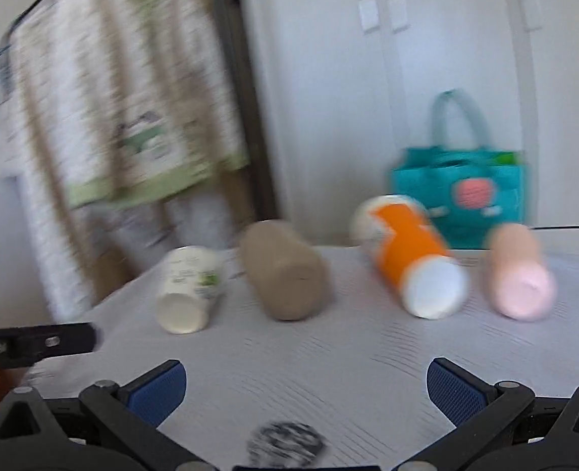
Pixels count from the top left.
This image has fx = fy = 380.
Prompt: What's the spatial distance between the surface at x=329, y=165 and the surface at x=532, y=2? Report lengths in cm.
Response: 73.7

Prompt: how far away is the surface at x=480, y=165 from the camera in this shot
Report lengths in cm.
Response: 69.7

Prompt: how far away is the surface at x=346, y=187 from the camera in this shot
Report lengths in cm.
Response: 100.1

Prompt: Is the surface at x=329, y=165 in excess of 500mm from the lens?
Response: yes

